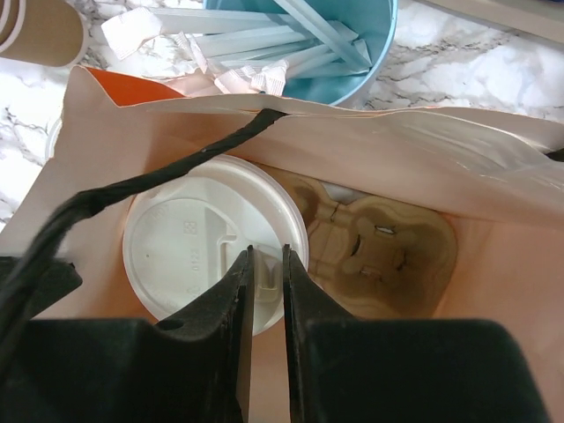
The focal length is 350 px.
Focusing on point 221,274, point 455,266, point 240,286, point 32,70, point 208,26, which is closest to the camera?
point 240,286

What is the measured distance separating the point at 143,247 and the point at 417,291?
9.33 inches

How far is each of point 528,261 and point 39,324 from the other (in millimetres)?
232

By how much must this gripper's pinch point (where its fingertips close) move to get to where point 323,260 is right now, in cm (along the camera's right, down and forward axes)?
(4.0, 2.0, 14.6)

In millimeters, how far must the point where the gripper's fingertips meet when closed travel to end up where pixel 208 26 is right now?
126

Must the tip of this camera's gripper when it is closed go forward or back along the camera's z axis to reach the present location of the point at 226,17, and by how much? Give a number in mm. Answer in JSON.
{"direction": "forward", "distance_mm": 45}

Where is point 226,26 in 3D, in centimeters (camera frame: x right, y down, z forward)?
(-3.2, -10.5, 19.3)

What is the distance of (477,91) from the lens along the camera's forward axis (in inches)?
12.33

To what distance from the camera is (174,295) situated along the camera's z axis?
0.526 feet

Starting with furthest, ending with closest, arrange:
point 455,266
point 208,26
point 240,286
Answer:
point 455,266
point 208,26
point 240,286

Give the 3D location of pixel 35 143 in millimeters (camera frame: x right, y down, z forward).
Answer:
(-283, -80, 389)

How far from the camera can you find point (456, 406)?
2.9 centimetres

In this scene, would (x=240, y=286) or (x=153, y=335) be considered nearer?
(x=153, y=335)

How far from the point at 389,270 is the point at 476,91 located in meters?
0.182

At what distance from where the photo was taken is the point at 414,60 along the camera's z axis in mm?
317

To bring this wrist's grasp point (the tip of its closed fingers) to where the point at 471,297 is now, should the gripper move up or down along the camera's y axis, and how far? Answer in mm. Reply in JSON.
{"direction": "down", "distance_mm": 40}

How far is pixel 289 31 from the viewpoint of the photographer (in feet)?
0.799

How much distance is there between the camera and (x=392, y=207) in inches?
11.15

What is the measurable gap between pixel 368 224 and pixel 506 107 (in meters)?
0.168

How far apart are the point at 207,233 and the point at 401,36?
0.910 feet

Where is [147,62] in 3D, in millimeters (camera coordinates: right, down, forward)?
(-142, -157, 355)

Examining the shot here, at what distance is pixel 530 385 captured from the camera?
31 mm

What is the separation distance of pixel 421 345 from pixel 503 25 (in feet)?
1.214

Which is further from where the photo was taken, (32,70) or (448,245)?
(32,70)

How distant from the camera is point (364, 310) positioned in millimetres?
312

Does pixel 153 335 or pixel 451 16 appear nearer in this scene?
pixel 153 335

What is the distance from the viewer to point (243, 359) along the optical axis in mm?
96
